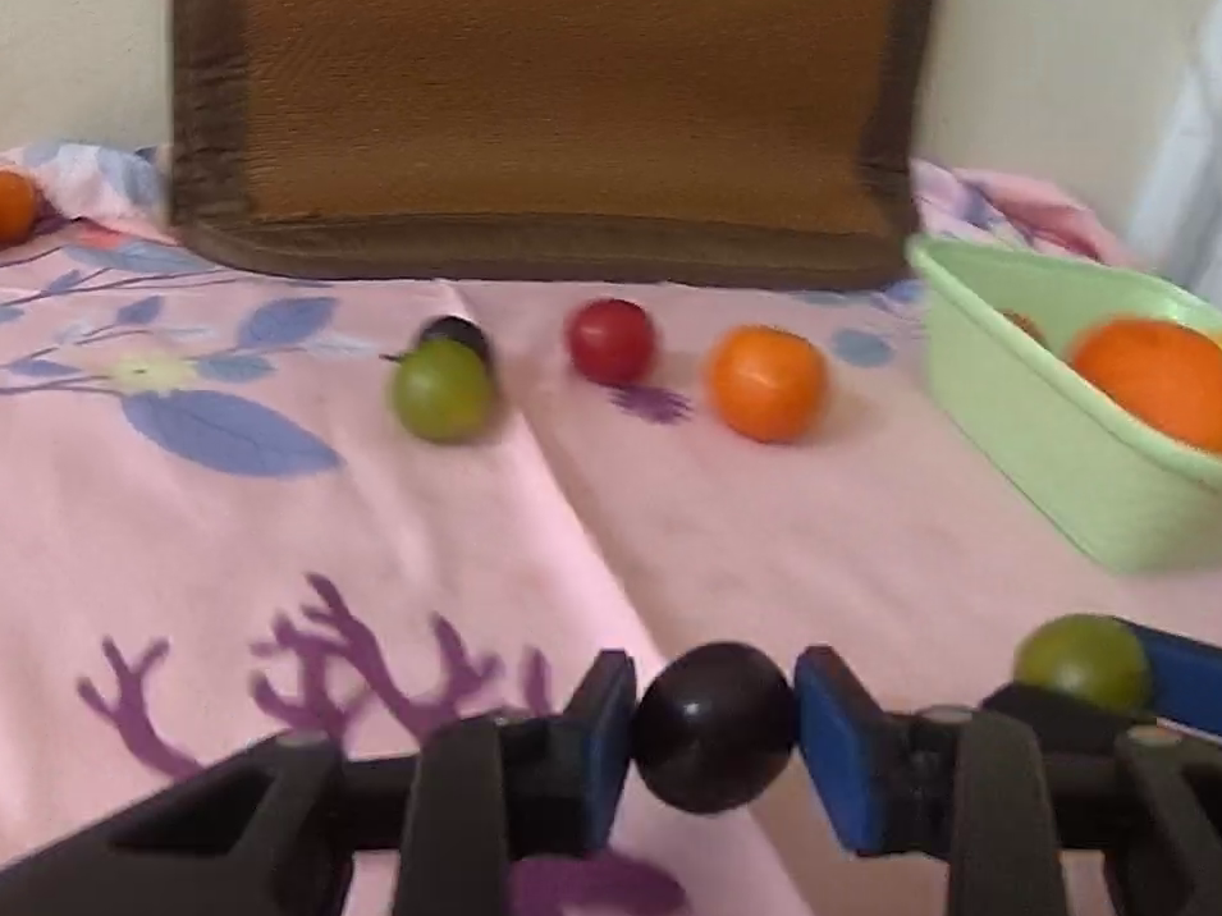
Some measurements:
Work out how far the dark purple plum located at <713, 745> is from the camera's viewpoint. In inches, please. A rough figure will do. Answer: Around 5 in.
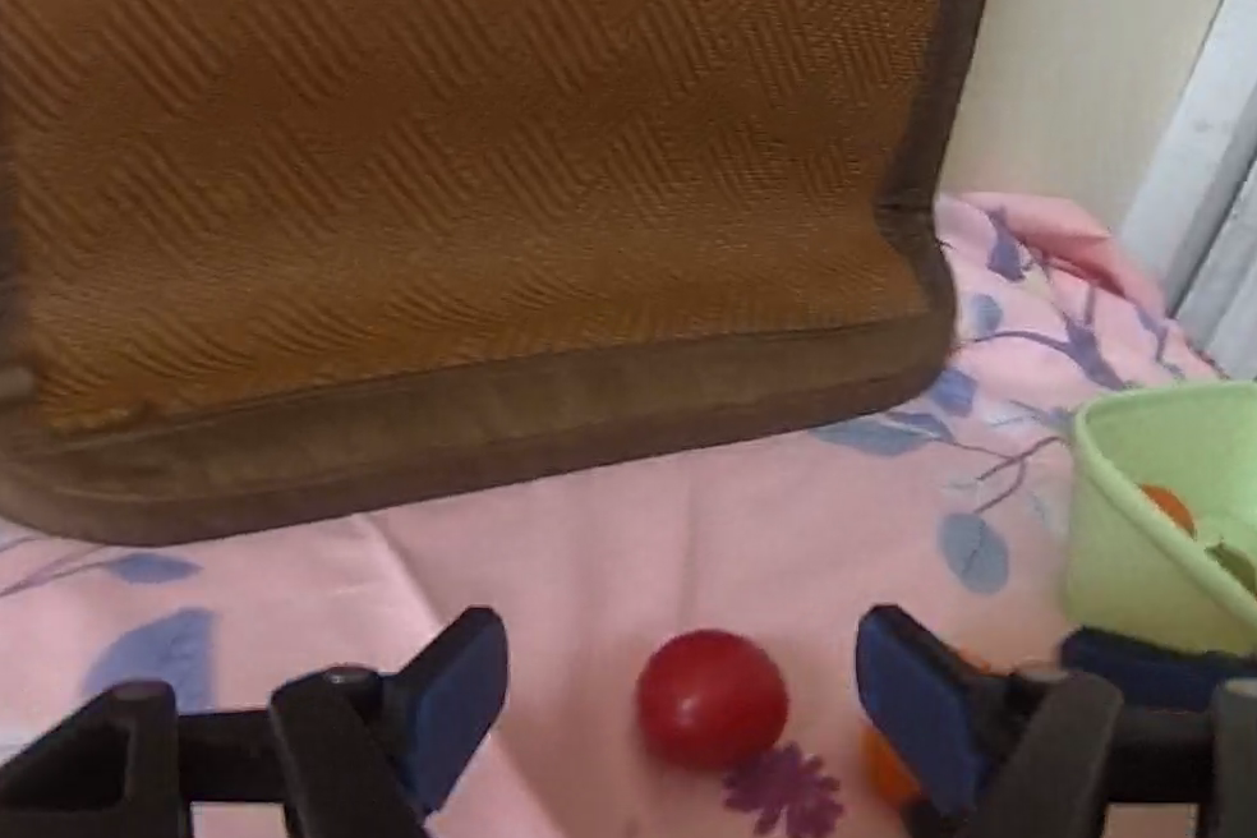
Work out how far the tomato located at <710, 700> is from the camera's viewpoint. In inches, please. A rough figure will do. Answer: Around 7 in.
